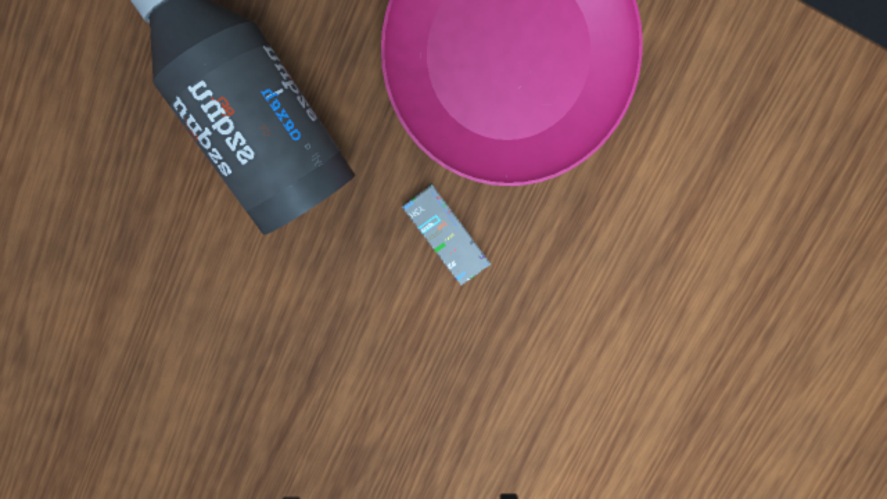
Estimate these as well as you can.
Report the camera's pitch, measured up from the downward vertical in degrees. 15°.
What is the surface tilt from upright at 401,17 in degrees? 61°.
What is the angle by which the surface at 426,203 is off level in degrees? 1°.
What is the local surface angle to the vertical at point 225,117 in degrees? 82°.
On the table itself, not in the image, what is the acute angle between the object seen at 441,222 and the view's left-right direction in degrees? 54°.
